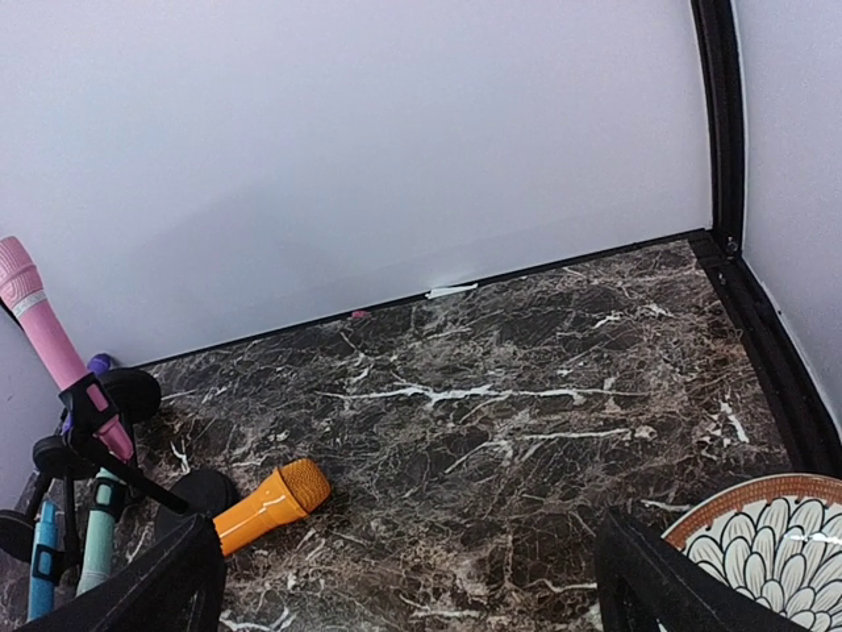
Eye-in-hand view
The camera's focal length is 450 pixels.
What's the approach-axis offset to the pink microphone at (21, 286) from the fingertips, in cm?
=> That'd be 21.1cm.
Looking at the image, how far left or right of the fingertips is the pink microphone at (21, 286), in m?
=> Something like 0.338m to the left.
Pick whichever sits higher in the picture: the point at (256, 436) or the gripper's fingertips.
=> In the picture, the point at (256, 436) appears higher than the gripper's fingertips.
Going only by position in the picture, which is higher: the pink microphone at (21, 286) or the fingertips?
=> The pink microphone at (21, 286) is higher in the picture.
